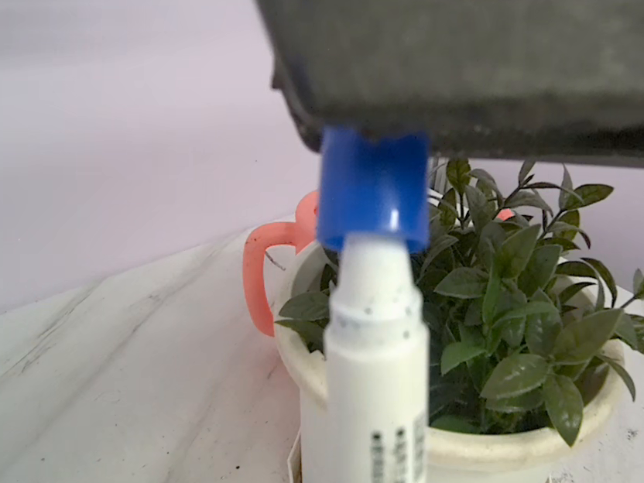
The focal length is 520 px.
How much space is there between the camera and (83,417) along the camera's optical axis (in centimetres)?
36.9

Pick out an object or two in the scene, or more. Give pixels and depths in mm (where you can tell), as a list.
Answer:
- white pen (375, 395): 62 mm
- blue pen cap (373, 190)

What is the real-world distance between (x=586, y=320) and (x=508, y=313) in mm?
28

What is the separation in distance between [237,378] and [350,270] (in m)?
0.36

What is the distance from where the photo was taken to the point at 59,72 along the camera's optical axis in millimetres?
409

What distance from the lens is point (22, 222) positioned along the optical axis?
0.44 m

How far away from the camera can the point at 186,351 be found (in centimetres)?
42.5

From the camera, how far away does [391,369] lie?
0.06 m

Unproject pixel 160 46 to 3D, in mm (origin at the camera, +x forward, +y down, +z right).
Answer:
(446, -149, -128)

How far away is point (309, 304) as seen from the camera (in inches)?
8.72

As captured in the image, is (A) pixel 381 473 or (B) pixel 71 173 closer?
(A) pixel 381 473

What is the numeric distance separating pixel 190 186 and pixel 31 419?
228mm

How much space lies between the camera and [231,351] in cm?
42.7

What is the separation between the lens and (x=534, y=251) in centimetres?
19.3

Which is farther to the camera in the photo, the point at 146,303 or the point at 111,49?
the point at 146,303

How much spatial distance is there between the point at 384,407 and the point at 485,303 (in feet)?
0.45

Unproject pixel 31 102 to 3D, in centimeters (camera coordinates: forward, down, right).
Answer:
(40.6, -9.3, -20.5)

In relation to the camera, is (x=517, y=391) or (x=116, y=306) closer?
(x=517, y=391)
